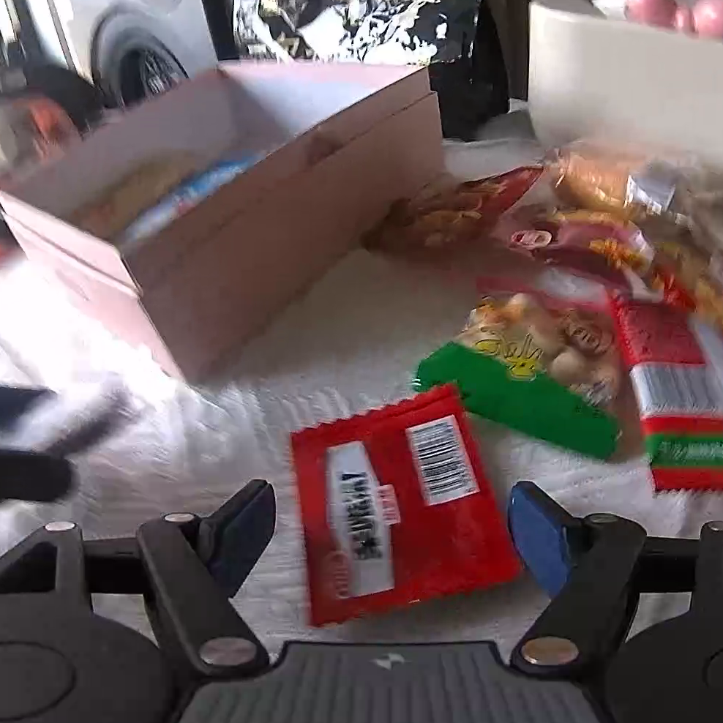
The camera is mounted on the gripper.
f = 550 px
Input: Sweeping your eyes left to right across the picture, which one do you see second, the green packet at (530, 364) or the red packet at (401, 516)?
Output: the green packet
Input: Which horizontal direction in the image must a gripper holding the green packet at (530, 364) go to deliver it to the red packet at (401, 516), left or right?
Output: left
